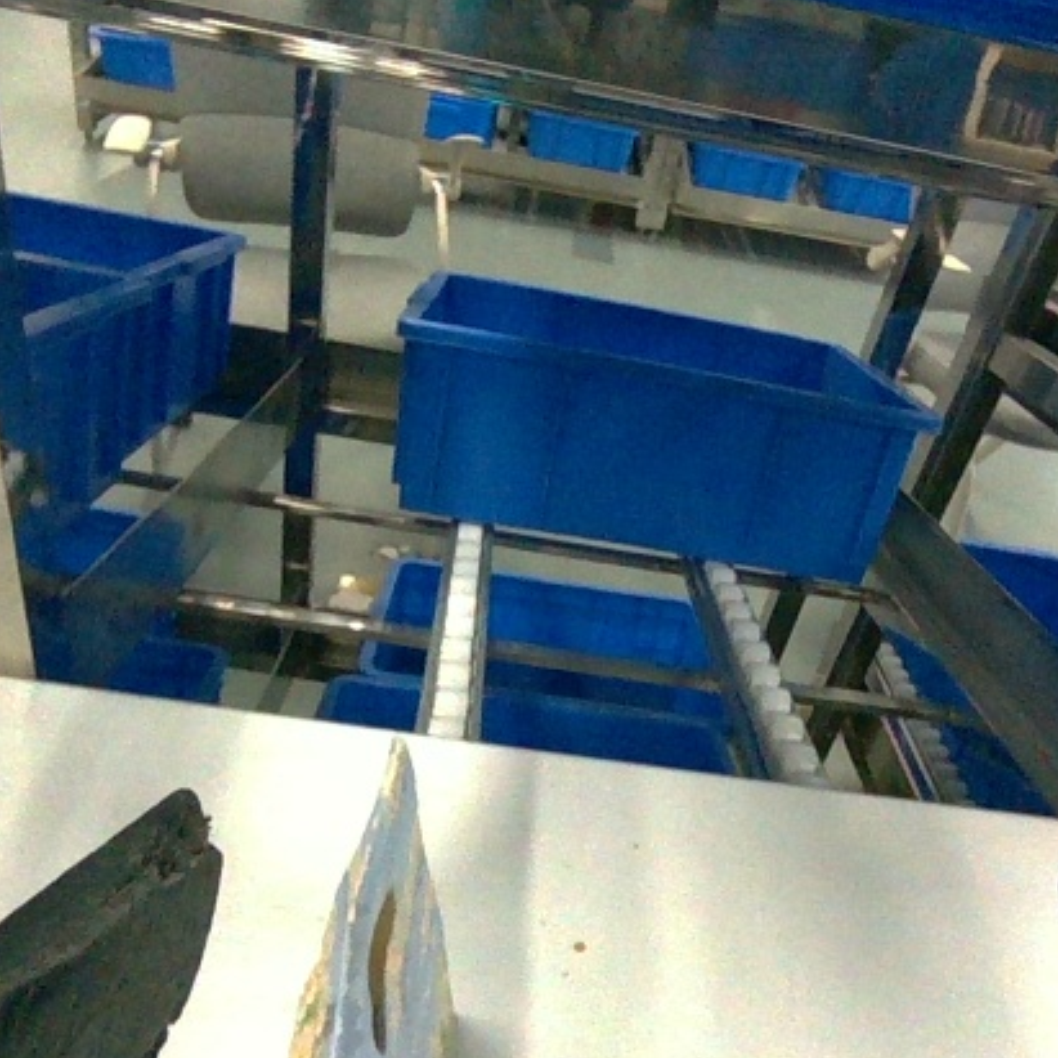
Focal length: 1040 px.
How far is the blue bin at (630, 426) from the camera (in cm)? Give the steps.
Real size ≈ 44.0 cm
Opposite edges: (402, 385), (898, 475)
Size in the image = √((898 - 402)² + (475 - 385)²) = 504 px
Distance from the camera = focal length · real size / size in the image = 1040 · 44.0 / 504 = 90.8 cm
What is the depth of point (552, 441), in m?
0.893
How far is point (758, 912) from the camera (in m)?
0.472
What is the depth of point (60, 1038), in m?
0.076
